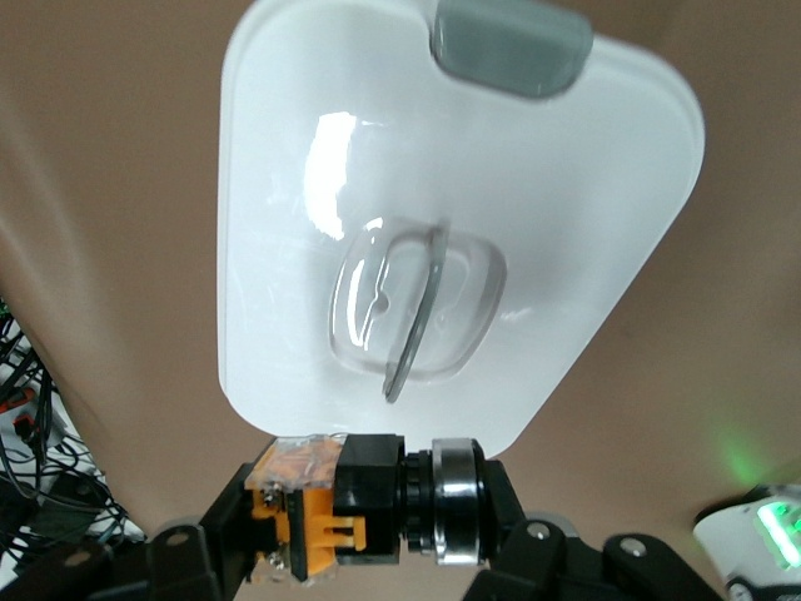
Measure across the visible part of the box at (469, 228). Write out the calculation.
Actual span ≈ 23.6 cm
Edges: (219, 211), (659, 241)
Span in the image = √((659 − 219)² + (241 − 211)²) = 441 px
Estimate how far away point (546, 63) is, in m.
0.198
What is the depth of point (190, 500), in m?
0.804
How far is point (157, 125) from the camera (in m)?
0.387
